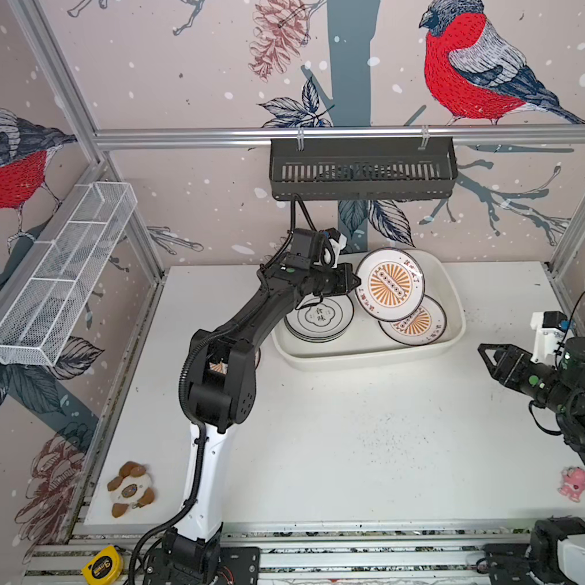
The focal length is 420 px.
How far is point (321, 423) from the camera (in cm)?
93.2
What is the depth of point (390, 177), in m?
1.076
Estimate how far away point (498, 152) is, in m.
1.006
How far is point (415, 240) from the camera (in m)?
1.212
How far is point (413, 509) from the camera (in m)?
0.820
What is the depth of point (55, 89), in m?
0.845
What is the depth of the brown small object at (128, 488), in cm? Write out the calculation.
Edge pixels: (121, 468), (135, 508)
Actual size ≈ 8.8 cm
Apparent size = √((135 - 121)² + (508 - 468)²) = 42 px
Distance = focal length × actual size / apparent size = 420 × 8.8 / 42 = 88.0 cm
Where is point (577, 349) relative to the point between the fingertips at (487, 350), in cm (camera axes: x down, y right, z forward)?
-2.2, 5.5, -19.5
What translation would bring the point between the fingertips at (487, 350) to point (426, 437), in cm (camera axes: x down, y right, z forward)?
20.3, -8.4, 13.3
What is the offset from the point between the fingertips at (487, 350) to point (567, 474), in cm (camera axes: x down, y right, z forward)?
25.6, 18.5, 6.2
